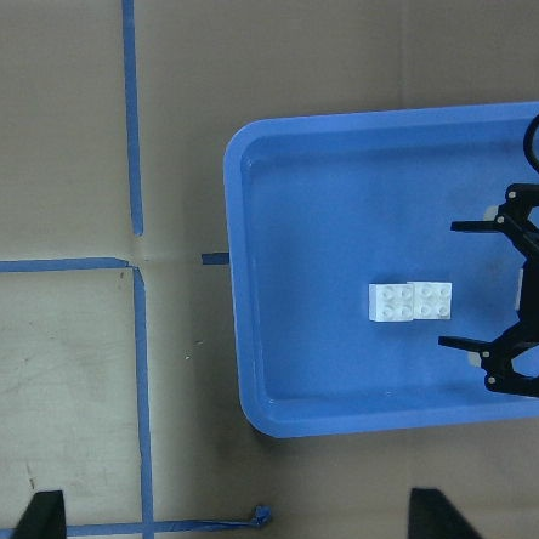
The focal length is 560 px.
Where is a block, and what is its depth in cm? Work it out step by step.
Pixel: (391, 300)
Edge pixels: (369, 302), (413, 302)
Span in the image = 413 - 369 = 44 px
Real span: about 3.7 cm
Distance = focal length * real span / span in the image = 560 * 3.7 / 44 = 47.1 cm
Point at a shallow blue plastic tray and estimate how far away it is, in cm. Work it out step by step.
Pixel: (345, 203)
Edge pixels: (389, 112), (412, 427)
Span in the image = sqrt((412 - 389)^2 + (427 - 112)^2) = 316 px
Real span: about 26.7 cm
Distance = focal length * real span / span in the image = 560 * 26.7 / 316 = 47.3 cm
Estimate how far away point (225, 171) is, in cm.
46.4
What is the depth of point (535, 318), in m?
0.378
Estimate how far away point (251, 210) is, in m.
0.496
